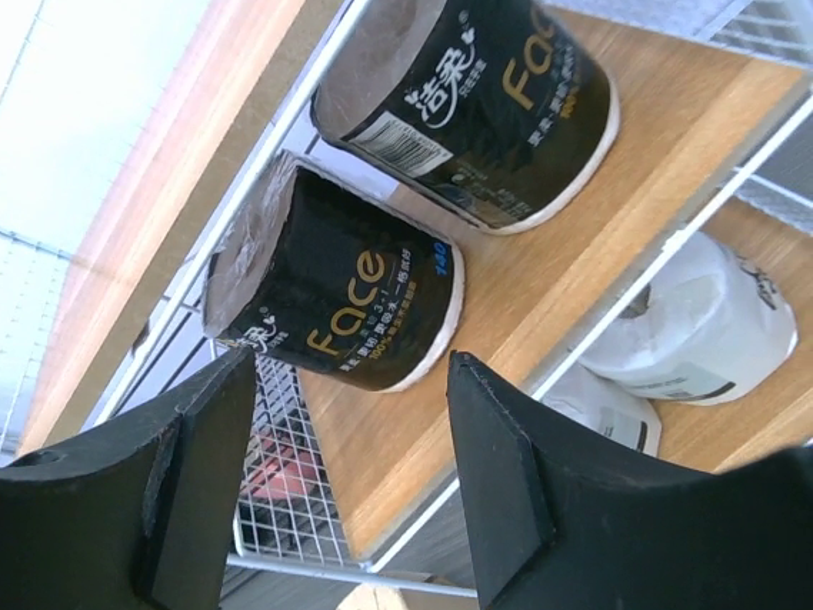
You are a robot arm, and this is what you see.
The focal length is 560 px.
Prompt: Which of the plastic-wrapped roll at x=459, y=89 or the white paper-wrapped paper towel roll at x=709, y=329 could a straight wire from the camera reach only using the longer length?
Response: The white paper-wrapped paper towel roll

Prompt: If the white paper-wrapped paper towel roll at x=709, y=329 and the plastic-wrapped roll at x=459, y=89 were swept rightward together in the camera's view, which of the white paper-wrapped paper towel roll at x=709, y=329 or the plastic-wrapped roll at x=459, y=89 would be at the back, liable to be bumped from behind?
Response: The plastic-wrapped roll

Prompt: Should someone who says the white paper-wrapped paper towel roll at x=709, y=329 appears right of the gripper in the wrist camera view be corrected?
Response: No

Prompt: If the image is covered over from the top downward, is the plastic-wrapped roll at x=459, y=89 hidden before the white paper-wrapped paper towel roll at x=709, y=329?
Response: Yes

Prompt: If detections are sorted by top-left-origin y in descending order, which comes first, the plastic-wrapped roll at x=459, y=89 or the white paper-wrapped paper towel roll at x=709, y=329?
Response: The white paper-wrapped paper towel roll

